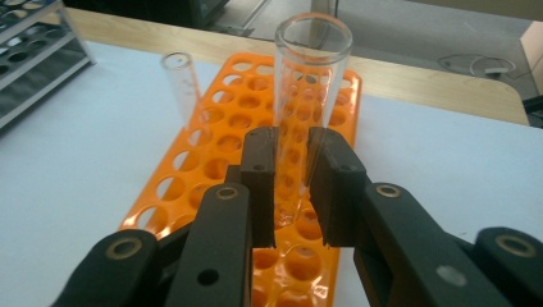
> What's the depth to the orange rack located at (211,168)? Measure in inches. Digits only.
7.3
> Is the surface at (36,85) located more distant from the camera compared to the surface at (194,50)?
no
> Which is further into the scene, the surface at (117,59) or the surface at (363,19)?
surface at (363,19)
